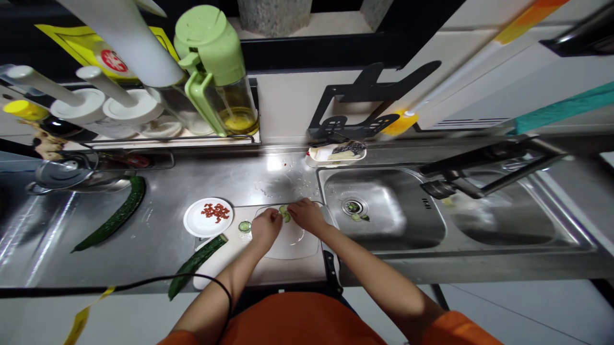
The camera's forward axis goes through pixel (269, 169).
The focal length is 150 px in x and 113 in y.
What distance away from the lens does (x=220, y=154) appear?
1.902ft

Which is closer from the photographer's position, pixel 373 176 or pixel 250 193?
pixel 250 193

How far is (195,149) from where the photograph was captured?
594mm

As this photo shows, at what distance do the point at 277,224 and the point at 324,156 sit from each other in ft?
1.045

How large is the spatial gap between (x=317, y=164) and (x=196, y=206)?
43.9 cm

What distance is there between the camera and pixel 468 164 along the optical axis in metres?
0.444

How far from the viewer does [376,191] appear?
678 millimetres

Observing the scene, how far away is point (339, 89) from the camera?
0.300 m

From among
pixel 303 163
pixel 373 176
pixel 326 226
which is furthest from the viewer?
pixel 373 176

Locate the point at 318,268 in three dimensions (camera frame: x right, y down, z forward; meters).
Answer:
(0.132, 0.357, 0.412)

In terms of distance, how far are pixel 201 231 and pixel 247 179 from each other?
9.65 inches

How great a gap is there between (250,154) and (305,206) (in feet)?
1.014

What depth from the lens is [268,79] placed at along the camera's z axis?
27.1 cm

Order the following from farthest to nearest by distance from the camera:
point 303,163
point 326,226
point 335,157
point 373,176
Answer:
point 373,176
point 303,163
point 335,157
point 326,226

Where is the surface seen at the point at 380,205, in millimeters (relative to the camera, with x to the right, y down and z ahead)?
(482, 209, 662)

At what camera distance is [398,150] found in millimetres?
569

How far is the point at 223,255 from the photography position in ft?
1.499

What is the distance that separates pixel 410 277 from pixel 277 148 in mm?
625

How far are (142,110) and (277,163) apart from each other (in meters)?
0.407

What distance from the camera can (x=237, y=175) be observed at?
1.792 feet

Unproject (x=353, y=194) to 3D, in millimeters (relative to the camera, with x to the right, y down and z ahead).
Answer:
(384, 155, 697)

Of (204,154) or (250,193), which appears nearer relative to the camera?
(250,193)

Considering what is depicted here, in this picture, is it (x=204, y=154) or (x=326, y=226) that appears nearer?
(x=326, y=226)
